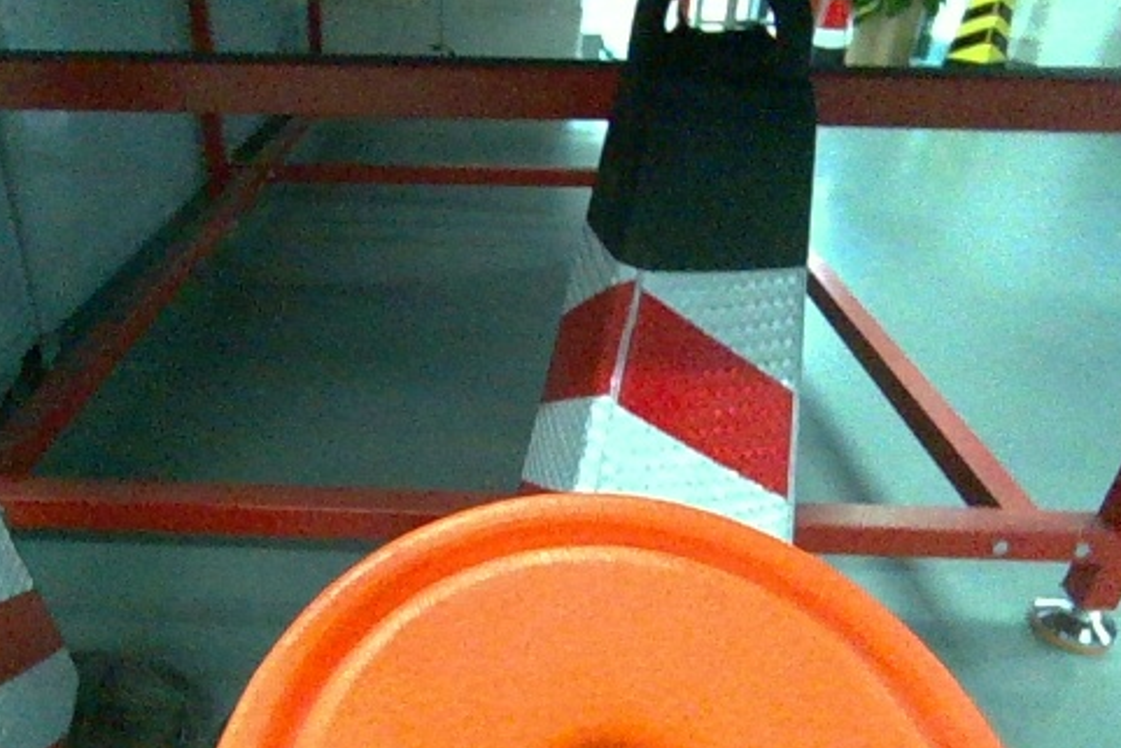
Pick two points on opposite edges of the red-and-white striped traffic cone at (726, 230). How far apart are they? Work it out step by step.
True size: about 12.5 cm
Edges: (588, 203), (807, 247)
Apparent size = sqrt((807 - 588)^2 + (247 - 203)^2) = 223 px
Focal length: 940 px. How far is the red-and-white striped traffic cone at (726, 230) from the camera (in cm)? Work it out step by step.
Distance from the camera = focal length * true size / apparent size = 940 * 12.5 / 223 = 52.7 cm
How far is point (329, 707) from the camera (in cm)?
6.5
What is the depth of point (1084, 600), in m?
0.975
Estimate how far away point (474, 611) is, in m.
0.066
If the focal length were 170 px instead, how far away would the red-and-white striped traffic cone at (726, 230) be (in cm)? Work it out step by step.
Distance from the camera = focal length * true size / apparent size = 170 * 12.5 / 223 = 9.5 cm
